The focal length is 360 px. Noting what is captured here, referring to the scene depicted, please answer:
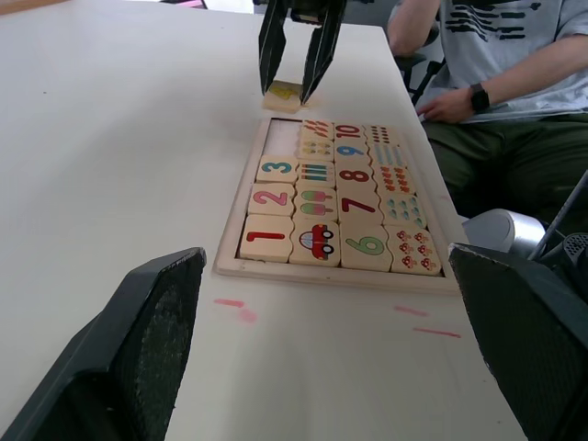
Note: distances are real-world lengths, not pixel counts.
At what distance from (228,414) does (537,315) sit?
0.113 meters

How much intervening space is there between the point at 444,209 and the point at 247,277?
0.144 m

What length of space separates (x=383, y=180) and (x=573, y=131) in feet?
2.508

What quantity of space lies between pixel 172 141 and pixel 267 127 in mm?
84

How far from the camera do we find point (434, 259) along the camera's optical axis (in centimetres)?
20.4

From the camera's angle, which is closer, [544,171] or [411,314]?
[411,314]

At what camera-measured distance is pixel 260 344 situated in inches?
6.29

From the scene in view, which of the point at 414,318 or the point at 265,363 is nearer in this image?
the point at 265,363

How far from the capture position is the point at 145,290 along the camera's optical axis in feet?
0.223

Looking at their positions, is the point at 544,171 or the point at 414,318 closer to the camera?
the point at 414,318

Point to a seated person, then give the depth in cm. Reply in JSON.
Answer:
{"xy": [515, 83], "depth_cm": 86.2}

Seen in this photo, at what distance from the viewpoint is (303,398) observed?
0.470 ft

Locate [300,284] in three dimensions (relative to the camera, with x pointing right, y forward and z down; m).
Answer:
(0.004, 0.187, 0.033)

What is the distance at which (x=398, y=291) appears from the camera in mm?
188

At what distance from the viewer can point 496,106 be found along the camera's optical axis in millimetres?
893

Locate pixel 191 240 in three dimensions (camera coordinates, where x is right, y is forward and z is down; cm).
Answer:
(-5.8, 20.5, 1.2)

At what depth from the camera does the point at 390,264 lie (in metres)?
0.198

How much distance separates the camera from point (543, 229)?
395mm
